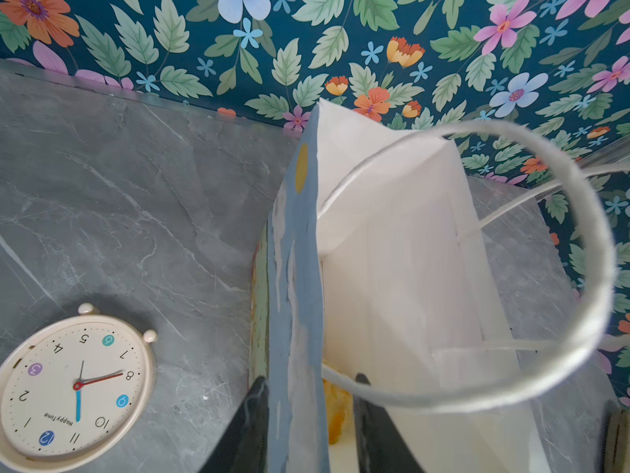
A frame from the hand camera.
Operator: Give me the range from the camera to pixel (8,95).
Robot: Roughly 35.3 cm
Operator: What's the depth of pixel (516,20) in this frame?
Robot: Roughly 38.6 cm
Operator: From the camera, how far is pixel (307,41)?
Robot: Roughly 39.3 cm
Operator: which is deeper pixel (561,86) or pixel (525,287)
Robot: Pixel (525,287)
Operator: From the camera, how far is pixel (45,285)?
Robot: Roughly 29.2 cm
Operator: Checking: how far is pixel (186,429) from my camera right now?
Robot: Roughly 28.9 cm
Operator: Say how far pixel (8,95) is from pixel (561,86).
Robot: Roughly 87.6 cm
